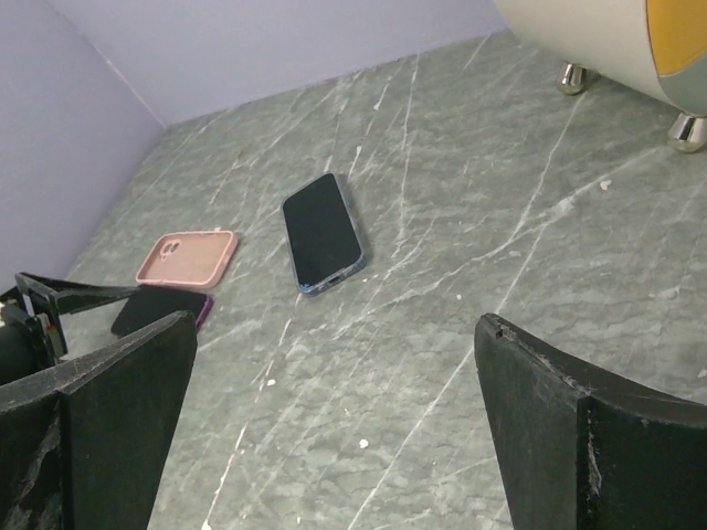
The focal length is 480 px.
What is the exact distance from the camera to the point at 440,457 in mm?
312

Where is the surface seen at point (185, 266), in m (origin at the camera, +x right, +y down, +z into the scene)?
(-0.207, 0.002, 0.589)

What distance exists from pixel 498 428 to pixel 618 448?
0.059 metres

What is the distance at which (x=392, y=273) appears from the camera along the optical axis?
42.2cm

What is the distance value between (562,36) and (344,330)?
0.281m

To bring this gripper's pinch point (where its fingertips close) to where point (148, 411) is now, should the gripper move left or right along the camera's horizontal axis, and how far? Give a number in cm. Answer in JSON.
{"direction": "left", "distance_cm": 4.4}

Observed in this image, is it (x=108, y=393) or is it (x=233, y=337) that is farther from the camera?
(x=233, y=337)

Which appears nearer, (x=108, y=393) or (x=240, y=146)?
(x=108, y=393)

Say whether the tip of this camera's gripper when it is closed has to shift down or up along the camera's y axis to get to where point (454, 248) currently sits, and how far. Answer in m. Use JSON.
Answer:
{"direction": "up", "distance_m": 0.032}

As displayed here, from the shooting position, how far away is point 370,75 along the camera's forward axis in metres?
0.640

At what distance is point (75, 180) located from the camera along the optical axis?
2.628 feet

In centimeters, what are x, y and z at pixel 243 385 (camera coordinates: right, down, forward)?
(-9.9, 10.9, 43.3)

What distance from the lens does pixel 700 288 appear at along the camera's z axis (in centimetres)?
29.2

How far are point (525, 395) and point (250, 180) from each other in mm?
578

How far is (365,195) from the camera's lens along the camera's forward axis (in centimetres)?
50.2

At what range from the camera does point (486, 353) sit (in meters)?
0.134

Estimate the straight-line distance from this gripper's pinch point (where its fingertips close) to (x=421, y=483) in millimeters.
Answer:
207

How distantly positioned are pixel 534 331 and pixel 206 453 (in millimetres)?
288

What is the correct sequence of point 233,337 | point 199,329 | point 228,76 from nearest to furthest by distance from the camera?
point 233,337
point 199,329
point 228,76

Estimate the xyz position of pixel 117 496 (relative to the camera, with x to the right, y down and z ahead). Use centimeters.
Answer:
(-5.0, 4.9, 10.1)

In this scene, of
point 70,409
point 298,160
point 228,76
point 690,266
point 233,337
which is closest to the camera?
point 70,409

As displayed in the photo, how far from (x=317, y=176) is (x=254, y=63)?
281 mm

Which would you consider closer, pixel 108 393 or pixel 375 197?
pixel 108 393

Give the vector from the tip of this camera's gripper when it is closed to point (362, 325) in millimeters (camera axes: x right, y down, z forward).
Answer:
(14, 33, 256)

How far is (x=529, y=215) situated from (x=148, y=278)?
46.9 cm

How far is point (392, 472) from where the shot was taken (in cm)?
32.2

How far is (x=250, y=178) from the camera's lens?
0.642 metres
